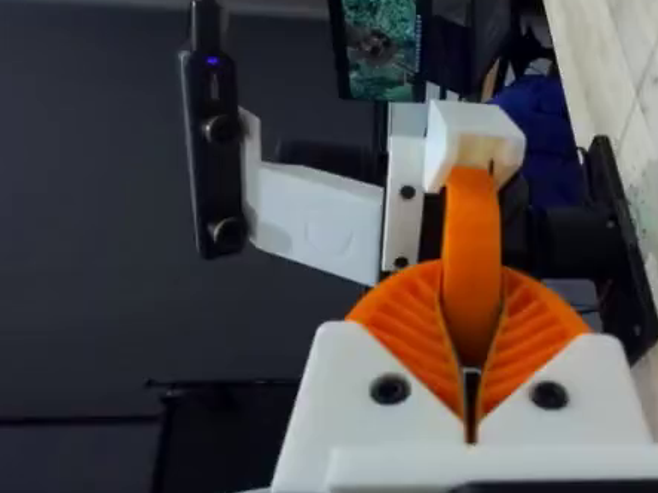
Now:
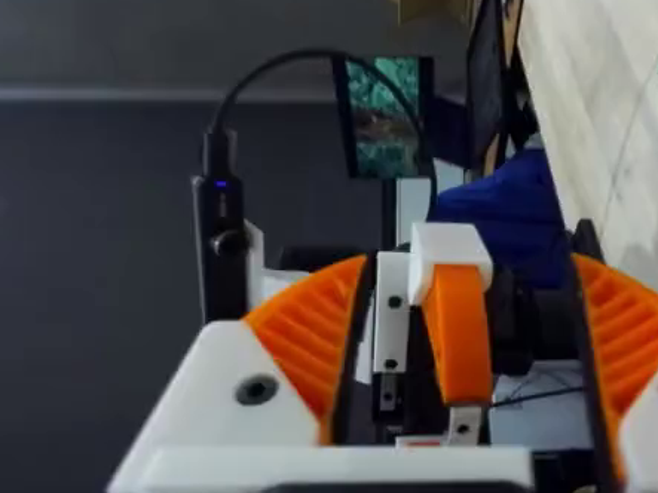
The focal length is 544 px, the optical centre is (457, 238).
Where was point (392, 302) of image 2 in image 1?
[405, 192]
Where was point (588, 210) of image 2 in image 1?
[605, 125]
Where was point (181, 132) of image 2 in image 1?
[164, 42]
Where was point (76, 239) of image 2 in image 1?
[55, 150]
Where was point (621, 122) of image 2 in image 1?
[653, 25]
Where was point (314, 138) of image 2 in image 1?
[304, 57]
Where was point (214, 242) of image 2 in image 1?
[205, 127]
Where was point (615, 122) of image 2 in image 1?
[645, 26]
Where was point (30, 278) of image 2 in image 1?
[7, 188]
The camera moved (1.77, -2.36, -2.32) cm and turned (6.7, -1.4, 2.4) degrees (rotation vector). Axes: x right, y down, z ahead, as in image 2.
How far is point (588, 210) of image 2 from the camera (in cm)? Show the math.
Match in image 1: (605, 125)
Lens distortion: small
Without the rotation = (605, 125) rotated by (-6.7, 1.4, -2.4) degrees = (613, 183)
Parallax in y = 183 − 210 = -27 px
Pixels from centre = 183 − 238 = -55 px
Depth = (focal length × move down − pixels from centre × move ahead) ÷ parallax = (544 × (-2.36) − (-55) × (-2.32)) ÷ (-27) = (-1283.84 − 127.6) ÷ (-27) = -1411.44 ÷ (-27) = 52.3 cm
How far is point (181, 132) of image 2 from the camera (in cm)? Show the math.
Match in image 1: (164, 42)
Lens distortion: small
Without the rotation = (164, 42) rotated by (-6.7, 1.4, -2.4) degrees = (184, 125)
Parallax in y = 125 − 132 = -7 px, too small to triangulate
Depth by eye ≈ 202.1 cm
